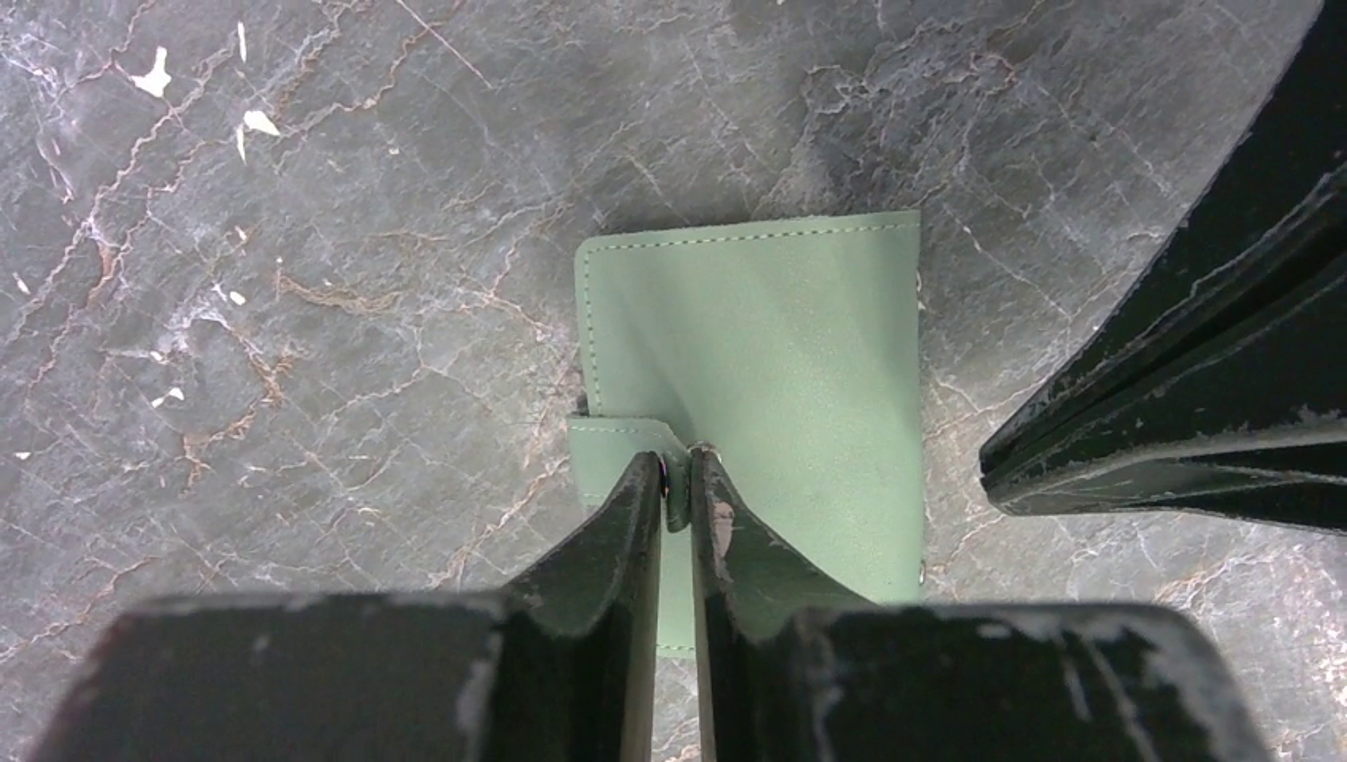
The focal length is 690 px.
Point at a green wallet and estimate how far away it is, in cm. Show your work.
Location: (750, 318)
Edge pixels: (589, 412), (918, 406)
Apparent span = √((918 − 589)² + (412 − 406)²) = 329 px
True span ≈ 8.0 cm
Distance = focal length × true span / apparent span = 690 × 8.0 / 329 = 16.8 cm
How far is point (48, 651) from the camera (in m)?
0.193
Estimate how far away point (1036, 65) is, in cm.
15.1
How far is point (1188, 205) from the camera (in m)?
0.157
